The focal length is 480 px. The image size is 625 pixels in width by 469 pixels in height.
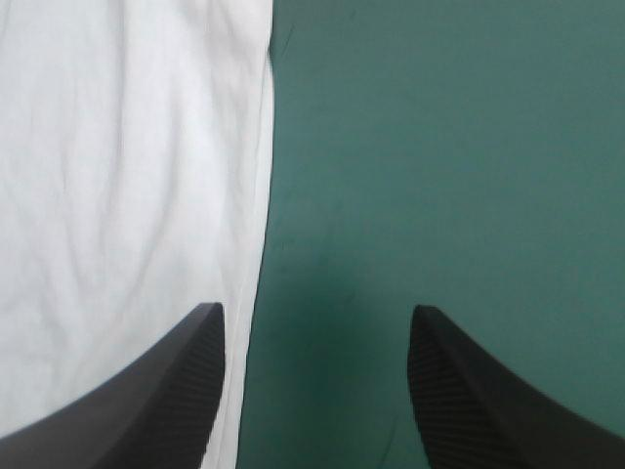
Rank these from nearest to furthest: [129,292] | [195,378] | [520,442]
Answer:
[520,442]
[195,378]
[129,292]

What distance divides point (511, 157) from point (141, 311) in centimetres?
21.8

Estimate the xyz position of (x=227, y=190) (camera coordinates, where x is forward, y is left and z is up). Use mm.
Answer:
(257, 45, 12)

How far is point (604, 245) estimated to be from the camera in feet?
0.87

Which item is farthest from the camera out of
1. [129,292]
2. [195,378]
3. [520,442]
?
[129,292]

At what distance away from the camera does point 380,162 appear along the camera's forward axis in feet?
0.89

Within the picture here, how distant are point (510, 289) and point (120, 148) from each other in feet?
0.74

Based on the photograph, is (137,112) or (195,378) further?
(137,112)

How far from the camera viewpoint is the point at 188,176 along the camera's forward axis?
259 millimetres

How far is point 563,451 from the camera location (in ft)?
0.21

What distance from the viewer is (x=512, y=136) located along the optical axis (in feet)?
0.90

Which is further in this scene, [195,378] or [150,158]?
[150,158]

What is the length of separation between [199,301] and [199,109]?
0.10m

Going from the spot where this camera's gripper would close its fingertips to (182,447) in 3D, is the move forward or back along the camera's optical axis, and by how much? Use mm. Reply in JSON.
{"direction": "back", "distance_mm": 33}

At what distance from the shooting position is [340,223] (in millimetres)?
268

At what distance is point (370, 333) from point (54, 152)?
201 millimetres

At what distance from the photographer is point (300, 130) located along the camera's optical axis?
27.4 cm

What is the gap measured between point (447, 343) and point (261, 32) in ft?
0.71

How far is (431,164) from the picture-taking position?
0.27 meters

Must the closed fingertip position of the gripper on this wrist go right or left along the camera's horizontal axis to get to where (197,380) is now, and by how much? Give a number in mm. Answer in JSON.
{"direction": "left", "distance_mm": 24}

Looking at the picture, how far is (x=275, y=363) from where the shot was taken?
0.26 meters

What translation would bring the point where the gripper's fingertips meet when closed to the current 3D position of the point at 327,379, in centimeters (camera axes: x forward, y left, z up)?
(13.5, -0.8, -5.7)

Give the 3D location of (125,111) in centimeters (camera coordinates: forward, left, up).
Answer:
(27.2, 10.4, 5.6)

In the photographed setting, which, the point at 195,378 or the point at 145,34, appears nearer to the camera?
the point at 195,378

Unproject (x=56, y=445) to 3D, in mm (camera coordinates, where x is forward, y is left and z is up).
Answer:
(63, 33, -30)

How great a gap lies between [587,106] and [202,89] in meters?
0.22

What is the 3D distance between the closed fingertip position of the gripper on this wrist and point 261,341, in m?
0.14
